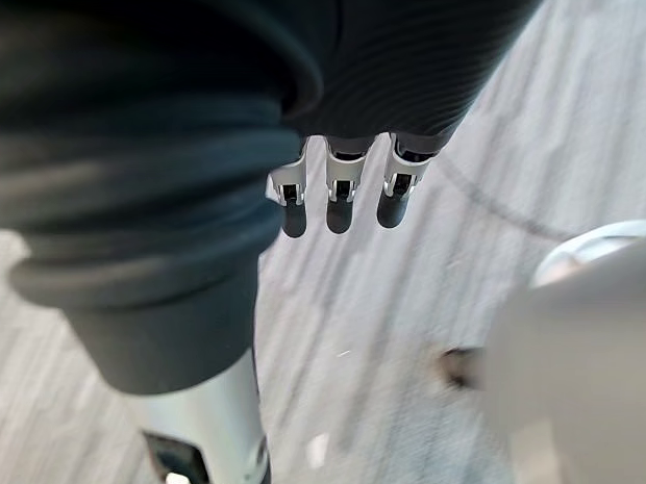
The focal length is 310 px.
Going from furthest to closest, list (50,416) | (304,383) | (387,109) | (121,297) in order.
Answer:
(50,416) > (304,383) > (387,109) > (121,297)

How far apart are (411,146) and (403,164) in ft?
0.07

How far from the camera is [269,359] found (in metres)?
0.60

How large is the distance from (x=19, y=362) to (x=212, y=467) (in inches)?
47.27

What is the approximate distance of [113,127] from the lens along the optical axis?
43 mm

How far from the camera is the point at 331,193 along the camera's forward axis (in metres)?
0.18

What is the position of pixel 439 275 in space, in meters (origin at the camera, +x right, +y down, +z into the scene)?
(0.205, 0.059, 0.558)

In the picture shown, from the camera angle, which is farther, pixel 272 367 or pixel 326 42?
pixel 272 367

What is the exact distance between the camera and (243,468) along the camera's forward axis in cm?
7.6

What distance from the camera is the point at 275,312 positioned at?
2.065 ft

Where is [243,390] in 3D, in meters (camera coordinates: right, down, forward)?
(-0.018, 0.034, 0.071)

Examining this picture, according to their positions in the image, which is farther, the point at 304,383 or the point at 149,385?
the point at 304,383

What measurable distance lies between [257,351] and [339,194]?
0.52 metres

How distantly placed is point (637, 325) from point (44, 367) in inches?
46.39

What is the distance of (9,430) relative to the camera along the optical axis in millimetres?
809

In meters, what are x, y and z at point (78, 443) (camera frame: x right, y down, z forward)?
(-0.589, 0.488, 0.720)

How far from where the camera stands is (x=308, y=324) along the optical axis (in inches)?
23.58

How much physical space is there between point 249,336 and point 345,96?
57 millimetres

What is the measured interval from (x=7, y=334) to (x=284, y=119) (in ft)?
4.31

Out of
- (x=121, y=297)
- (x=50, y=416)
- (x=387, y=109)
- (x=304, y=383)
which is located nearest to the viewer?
(x=121, y=297)

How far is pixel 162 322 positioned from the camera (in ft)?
0.18

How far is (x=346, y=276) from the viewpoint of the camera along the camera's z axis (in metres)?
0.61
